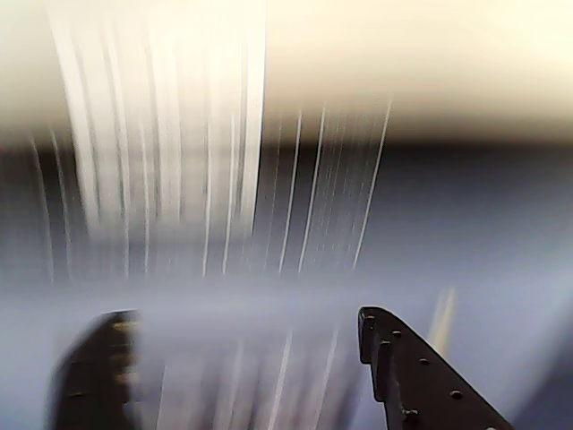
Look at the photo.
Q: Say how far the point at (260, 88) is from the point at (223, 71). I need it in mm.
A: 12 millimeters
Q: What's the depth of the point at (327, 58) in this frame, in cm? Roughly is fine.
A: 16 centimeters
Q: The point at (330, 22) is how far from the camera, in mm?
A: 160 millimeters
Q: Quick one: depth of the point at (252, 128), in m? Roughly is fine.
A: 0.17 meters
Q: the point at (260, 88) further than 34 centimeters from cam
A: No
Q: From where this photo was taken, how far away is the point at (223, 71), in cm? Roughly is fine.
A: 16 centimeters
